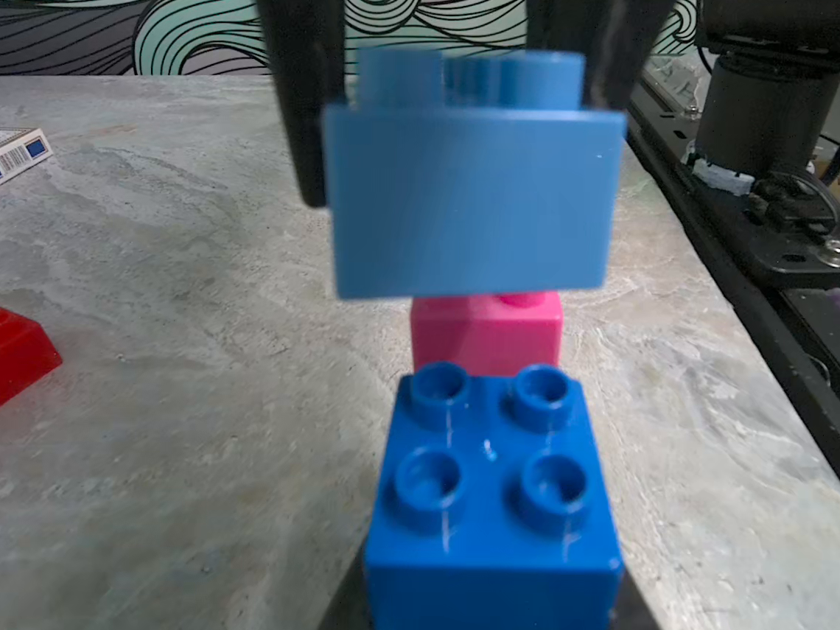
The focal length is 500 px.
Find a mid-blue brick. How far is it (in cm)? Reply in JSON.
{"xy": [492, 558], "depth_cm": 6.1}
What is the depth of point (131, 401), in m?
0.175
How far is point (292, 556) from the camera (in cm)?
13.6
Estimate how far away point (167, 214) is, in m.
0.275
